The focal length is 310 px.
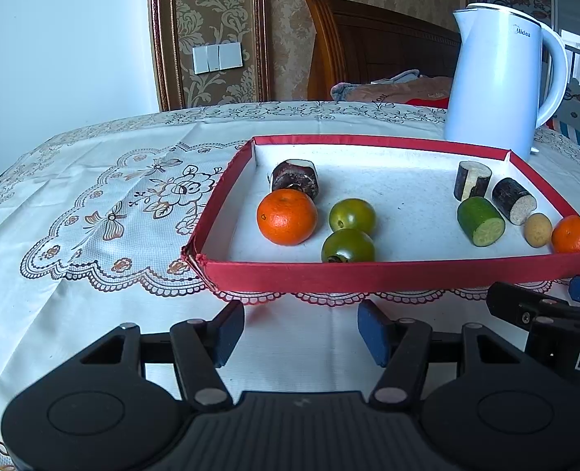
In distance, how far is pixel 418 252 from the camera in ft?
0.70

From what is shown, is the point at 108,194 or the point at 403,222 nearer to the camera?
the point at 403,222

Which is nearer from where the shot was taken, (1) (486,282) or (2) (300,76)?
(1) (486,282)

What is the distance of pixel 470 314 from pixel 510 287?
1.63 inches

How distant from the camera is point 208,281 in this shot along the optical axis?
181 mm

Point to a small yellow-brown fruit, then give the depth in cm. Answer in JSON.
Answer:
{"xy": [537, 229], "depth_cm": 19.6}

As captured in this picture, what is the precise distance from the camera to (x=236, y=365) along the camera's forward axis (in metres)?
0.15

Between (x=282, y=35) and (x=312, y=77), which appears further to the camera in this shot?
(x=312, y=77)

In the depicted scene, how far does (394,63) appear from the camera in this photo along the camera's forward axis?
1.31m

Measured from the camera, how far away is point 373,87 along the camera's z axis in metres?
1.08

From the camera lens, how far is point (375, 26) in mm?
1181

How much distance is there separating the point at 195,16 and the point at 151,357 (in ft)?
3.27

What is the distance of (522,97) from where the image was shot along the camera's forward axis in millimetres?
303

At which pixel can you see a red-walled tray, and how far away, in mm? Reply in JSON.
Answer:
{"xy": [346, 274], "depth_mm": 171}

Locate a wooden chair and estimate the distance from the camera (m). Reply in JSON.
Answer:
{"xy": [366, 42], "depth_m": 1.162}

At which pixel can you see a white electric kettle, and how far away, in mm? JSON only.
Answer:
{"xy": [502, 79], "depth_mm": 301}

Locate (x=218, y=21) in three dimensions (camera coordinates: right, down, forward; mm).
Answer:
(-237, -686, 794)

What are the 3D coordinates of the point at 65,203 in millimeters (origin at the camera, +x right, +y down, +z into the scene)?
(-273, -37, 299)

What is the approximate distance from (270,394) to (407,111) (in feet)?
2.04

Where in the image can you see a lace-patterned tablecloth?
(100,206)

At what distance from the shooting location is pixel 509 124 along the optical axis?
328mm

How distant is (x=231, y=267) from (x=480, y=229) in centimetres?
17.8
